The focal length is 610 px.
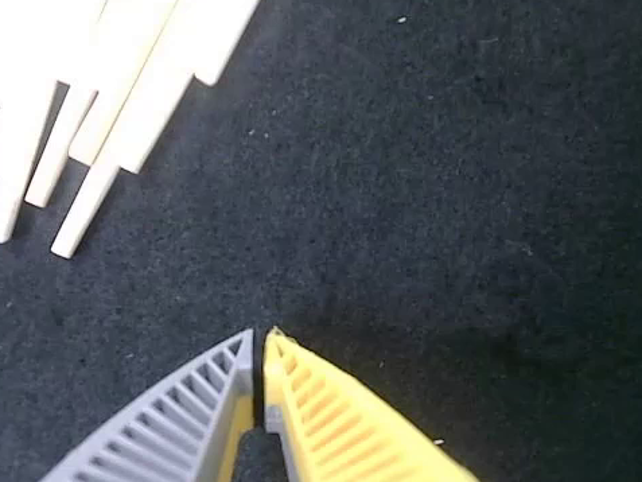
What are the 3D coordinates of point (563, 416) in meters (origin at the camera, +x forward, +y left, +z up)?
(0.135, -0.052, -0.038)

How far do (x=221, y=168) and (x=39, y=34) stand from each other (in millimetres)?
54

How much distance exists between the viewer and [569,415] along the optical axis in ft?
0.442

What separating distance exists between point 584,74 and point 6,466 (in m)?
0.158

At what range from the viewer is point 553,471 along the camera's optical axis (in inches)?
5.26

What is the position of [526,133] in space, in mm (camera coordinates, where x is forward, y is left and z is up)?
(141, -46, 24)

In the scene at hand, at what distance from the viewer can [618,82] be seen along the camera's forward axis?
0.466 ft

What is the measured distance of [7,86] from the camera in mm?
143

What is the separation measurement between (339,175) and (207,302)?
1.65 inches

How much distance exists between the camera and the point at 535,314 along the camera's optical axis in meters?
0.137

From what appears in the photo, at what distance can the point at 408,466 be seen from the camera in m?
0.088

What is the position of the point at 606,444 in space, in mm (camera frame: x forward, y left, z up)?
(134, -61, -44)

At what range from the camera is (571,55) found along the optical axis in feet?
0.468

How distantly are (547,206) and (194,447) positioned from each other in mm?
93

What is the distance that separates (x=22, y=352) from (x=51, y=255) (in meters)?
0.023

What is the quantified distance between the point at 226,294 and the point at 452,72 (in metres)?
0.072

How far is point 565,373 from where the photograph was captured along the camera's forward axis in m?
0.136

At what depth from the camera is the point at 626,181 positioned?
5.50 inches
